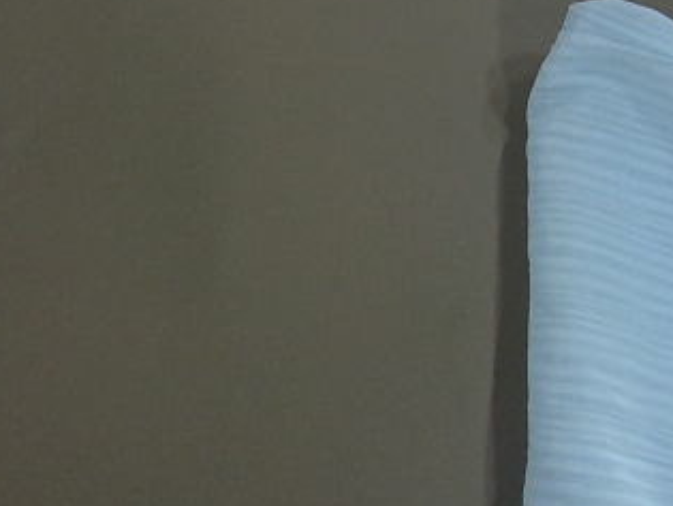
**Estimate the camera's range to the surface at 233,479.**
29.5 centimetres or so.

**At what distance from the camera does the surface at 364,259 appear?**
Roughly 31.6 centimetres.

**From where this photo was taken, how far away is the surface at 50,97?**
That's 30.8 centimetres.

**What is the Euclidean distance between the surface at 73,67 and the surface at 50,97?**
Close to 1.2 centimetres.

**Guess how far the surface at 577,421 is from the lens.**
30.9 centimetres from the camera.

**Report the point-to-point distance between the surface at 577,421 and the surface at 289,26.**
approx 15.7 centimetres

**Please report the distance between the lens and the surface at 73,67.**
Estimated at 31.1 centimetres.

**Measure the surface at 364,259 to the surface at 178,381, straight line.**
roughly 6.8 centimetres

